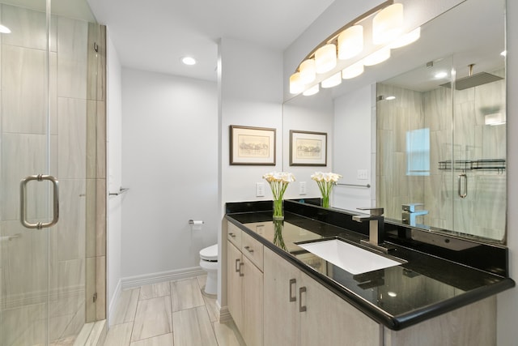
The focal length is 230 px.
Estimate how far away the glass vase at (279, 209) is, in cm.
192.4
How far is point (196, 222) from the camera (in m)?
2.801
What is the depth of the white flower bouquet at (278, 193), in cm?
193.0
